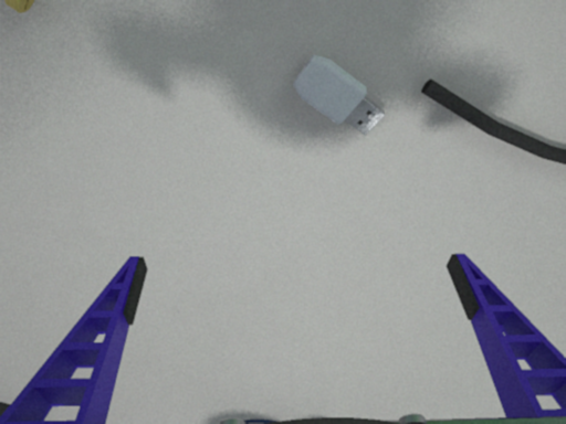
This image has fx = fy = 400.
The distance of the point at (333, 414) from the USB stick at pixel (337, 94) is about 28.3 centimeters.
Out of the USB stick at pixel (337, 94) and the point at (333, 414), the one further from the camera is the point at (333, 414).
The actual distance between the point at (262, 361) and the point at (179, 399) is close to 10.9 centimeters.
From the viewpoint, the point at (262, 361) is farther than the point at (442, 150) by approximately 12.5 centimeters.
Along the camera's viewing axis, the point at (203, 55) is 16.3 centimeters out.
